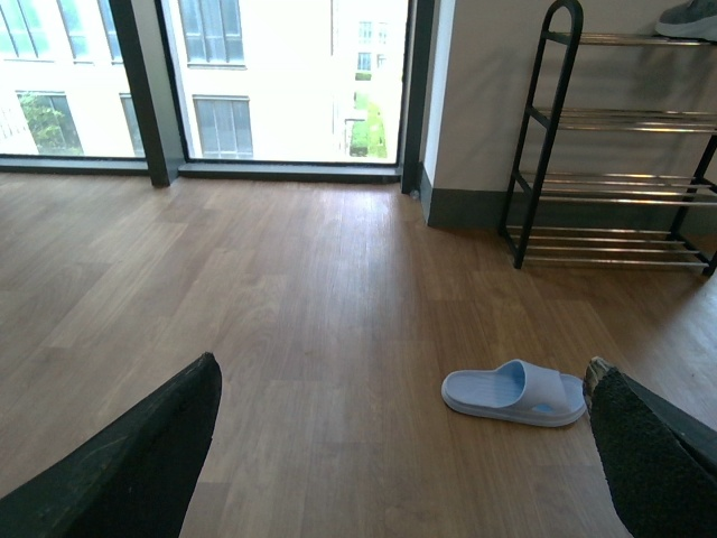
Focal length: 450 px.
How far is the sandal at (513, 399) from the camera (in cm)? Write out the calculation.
Real size ≈ 10.3 cm
Edges: (510, 421), (519, 360)
Size in the image = √((519 - 510)² + (421 - 360)²) = 62 px
Distance = focal length × real size / size in the image = 450 × 10.3 / 62 = 74.8 cm
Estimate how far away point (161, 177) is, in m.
1.620
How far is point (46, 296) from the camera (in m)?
0.982
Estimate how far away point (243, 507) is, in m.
0.590
